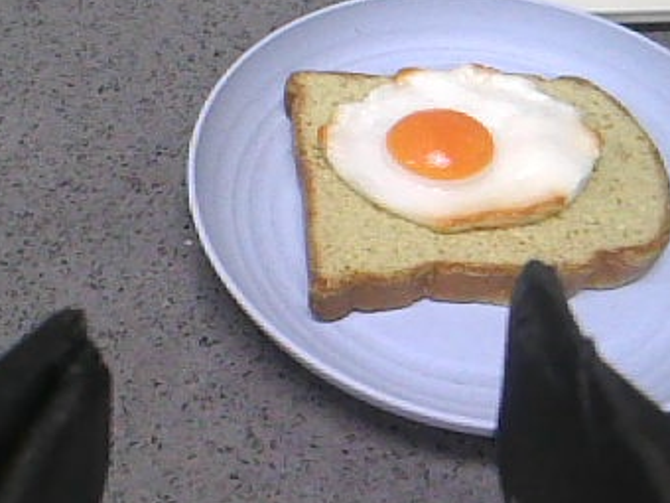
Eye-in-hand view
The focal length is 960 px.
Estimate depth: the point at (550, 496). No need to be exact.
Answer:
approx. 11 cm
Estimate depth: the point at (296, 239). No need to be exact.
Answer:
approx. 37 cm
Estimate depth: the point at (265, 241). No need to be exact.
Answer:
approx. 36 cm
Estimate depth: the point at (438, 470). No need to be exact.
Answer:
approx. 32 cm
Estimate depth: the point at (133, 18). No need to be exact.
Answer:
approx. 46 cm
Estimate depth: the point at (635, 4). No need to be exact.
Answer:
approx. 49 cm
